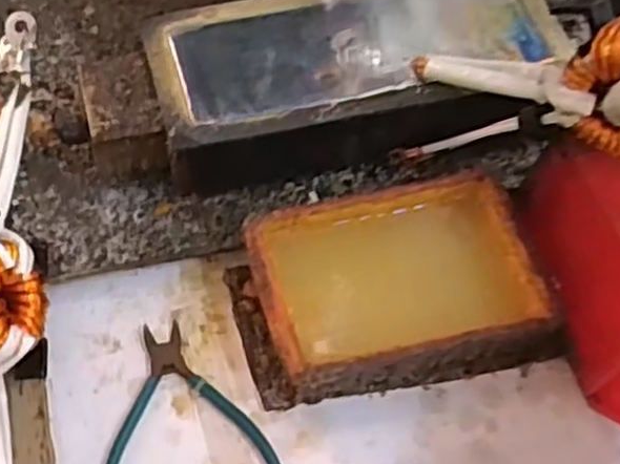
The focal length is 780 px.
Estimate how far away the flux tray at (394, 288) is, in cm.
57.9
